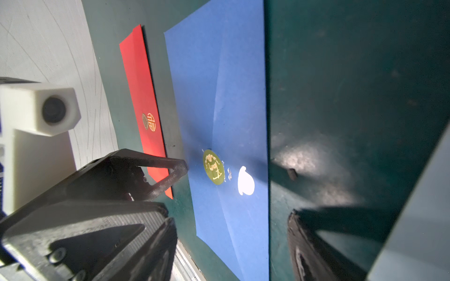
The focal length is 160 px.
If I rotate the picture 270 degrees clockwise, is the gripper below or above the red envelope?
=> above
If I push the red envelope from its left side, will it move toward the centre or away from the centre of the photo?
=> toward the centre
